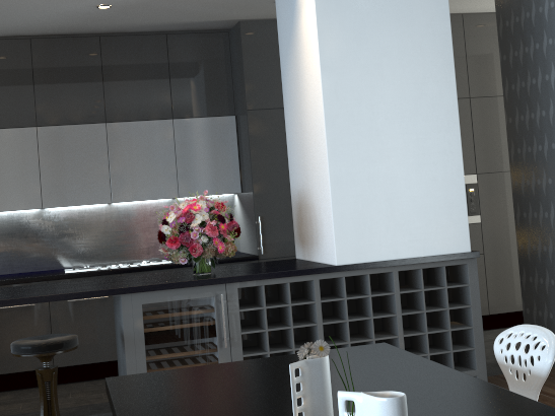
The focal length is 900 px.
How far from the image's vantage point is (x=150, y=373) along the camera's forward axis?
12.0 feet

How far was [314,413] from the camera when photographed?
2645 mm

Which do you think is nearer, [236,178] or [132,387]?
[132,387]

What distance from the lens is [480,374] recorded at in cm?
600

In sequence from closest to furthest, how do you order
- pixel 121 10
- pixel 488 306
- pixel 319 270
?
pixel 319 270
pixel 121 10
pixel 488 306

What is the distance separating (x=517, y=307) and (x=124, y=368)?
14.1 feet

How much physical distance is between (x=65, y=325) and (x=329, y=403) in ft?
17.2

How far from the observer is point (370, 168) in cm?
579

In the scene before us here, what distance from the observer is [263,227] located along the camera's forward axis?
7931mm

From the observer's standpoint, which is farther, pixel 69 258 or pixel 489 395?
pixel 69 258

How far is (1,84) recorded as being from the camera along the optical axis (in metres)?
7.81

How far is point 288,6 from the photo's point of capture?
20.7ft

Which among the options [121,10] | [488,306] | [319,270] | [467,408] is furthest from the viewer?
[488,306]

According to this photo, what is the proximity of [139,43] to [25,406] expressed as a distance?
10.8ft

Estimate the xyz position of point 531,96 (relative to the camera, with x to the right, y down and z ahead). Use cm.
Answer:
(191, -84, 672)

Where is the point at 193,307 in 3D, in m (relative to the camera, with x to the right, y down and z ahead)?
(-0.52, 0.61, 5.56)

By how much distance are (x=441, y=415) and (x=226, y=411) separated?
2.28ft

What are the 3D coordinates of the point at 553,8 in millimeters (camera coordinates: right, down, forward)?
(1962, -1416, 6310)

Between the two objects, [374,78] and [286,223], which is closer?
[374,78]

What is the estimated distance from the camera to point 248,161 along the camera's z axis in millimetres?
8016

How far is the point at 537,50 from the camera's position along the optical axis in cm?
657

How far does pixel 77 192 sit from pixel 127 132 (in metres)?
0.69

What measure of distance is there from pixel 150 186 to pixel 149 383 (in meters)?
4.76
